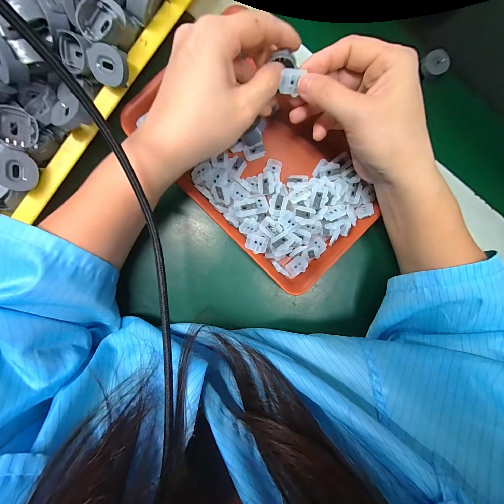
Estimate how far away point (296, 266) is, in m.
0.251
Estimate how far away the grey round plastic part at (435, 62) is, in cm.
26.5
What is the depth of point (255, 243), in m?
0.232
